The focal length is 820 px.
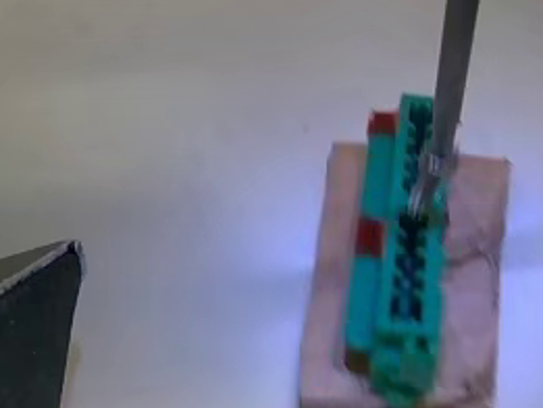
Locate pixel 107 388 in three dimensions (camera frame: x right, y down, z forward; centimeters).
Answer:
(-2.3, 2.6, 11.4)

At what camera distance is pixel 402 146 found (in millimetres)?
124

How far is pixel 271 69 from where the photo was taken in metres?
0.153

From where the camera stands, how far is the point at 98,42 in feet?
0.536

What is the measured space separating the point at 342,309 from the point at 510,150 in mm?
40

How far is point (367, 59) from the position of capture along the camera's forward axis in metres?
0.151

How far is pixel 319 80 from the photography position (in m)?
0.149

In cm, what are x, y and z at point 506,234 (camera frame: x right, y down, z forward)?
(3.6, 0.5, 12.3)

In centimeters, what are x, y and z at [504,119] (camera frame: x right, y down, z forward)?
(4.0, -1.4, 13.7)

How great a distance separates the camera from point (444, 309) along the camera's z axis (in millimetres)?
116

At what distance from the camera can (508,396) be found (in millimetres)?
107

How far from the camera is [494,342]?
4.40 inches

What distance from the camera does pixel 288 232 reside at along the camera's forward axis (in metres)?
0.129
